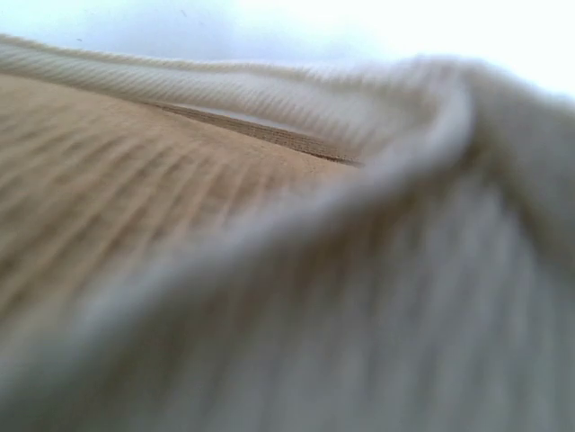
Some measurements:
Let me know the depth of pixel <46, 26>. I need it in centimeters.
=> Around 24.5 cm.
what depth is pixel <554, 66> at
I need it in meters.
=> Pixel <554, 66> sits about 0.248 m away.
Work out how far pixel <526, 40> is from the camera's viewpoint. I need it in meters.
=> Close to 0.244 m.
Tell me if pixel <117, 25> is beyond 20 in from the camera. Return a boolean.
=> False
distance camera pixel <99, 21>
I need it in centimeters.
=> It's 24.5 cm away.
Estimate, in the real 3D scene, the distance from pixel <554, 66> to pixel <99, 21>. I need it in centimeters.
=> Best guess: 32.4 cm.
